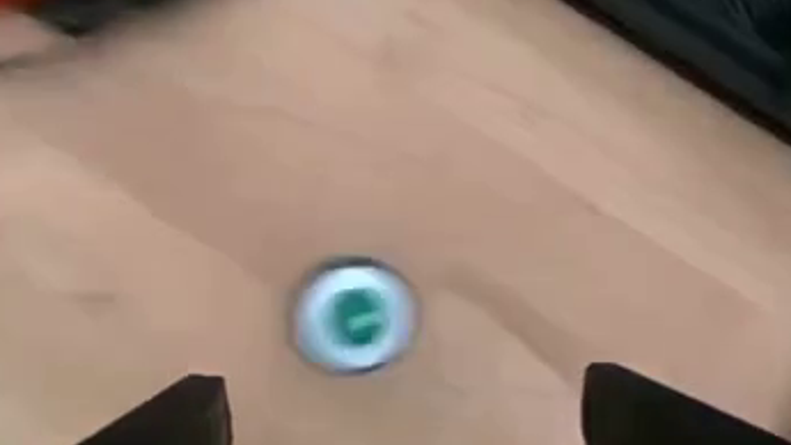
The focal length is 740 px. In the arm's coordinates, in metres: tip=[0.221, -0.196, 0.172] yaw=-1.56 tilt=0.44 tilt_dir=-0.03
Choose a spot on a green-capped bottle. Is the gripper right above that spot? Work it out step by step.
Green-capped bottle: pixel (351, 315)
Going straight down, the gripper lands at: (357, 349)
Error right in the picture ≈ -0.002 m
Error up in the picture ≈ 0.013 m
Picture right, in the arm's axes = (cos(yaw), sin(yaw)) = (cos(-1.56), sin(-1.56)) = (0.011, -1.000)
Picture up, in the arm's axes = (-sin(yaw), cos(yaw)) = (1.000, 0.011)
Move = error right × picture right + error up × picture up = -0.002 × (0.011, -1.000) + 0.013 × (1.000, 0.011) = (0.013, 0.002) m
Goal = tip + move = (0.221, -0.196) + (0.013, 0.002) = (0.234, -0.194) m
Length of the move = √(0.013² + 0.002²) = 0.013 m
Lined up (within 0.02 m)? 0.013 < 0.02, so yes
